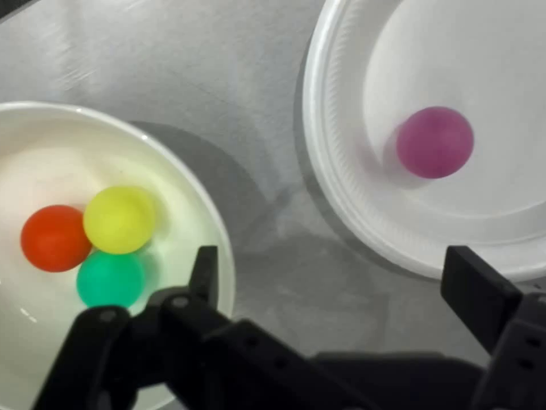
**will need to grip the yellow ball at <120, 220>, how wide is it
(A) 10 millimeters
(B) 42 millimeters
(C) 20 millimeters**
(B) 42 millimeters

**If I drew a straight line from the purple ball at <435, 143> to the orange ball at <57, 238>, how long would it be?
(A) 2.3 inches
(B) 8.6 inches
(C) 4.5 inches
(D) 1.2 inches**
(B) 8.6 inches

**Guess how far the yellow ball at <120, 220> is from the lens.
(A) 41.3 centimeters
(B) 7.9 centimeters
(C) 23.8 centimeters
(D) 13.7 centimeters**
(C) 23.8 centimeters

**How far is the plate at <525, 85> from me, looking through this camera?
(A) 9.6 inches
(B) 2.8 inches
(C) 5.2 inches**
(A) 9.6 inches

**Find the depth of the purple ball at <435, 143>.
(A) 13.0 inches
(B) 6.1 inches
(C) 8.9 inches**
(C) 8.9 inches

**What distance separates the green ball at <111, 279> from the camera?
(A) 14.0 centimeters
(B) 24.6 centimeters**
(B) 24.6 centimeters

